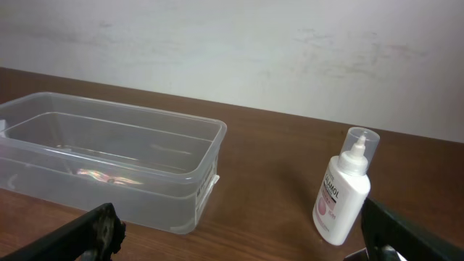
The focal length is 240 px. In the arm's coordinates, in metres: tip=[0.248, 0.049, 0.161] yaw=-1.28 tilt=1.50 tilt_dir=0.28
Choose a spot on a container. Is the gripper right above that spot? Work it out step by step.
Container: at (119, 169)
Spot straight below the gripper: below the image
Error right in the image ~ -0.110 m
Error up in the image ~ 0.130 m
Image right, in the arm's axes = (cos(yaw), sin(yaw)) = (cos(-1.28), sin(-1.28)) = (0.287, -0.958)
Image up, in the arm's axes = (-sin(yaw), cos(yaw)) = (0.958, 0.287)
Move = error right * image right + error up * image up = -0.110 * (0.287, -0.958) + 0.130 * (0.958, 0.287) = (0.093, 0.143) m
Target = tip + move = (0.248, 0.049) + (0.093, 0.143) = (0.341, 0.192) m
Distance to move = sqrt(0.093**2 + 0.143**2) = 0.171 m
Lined up (within 0.02 m)? 0.171 >= 0.02, so no
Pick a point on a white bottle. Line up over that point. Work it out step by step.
White bottle: at (345, 188)
Spot straight below the gripper: below the image
Error right in the image ~ 0.125 m
Error up in the image ~ 0.117 m
Image right, in the arm's axes = (cos(yaw), sin(yaw)) = (cos(-1.28), sin(-1.28)) = (0.287, -0.958)
Image up, in the arm's axes = (-sin(yaw), cos(yaw)) = (0.958, 0.287)
Move = error right * image right + error up * image up = 0.125 * (0.287, -0.958) + 0.117 * (0.958, 0.287) = (0.148, -0.086) m
Target = tip + move = (0.248, 0.049) + (0.148, -0.086) = (0.396, -0.037) m
Distance to move = sqrt(0.148**2 + (-0.086)**2) = 0.171 m
Lined up to begin with (within 0.02 m)? 0.171 >= 0.02, so no
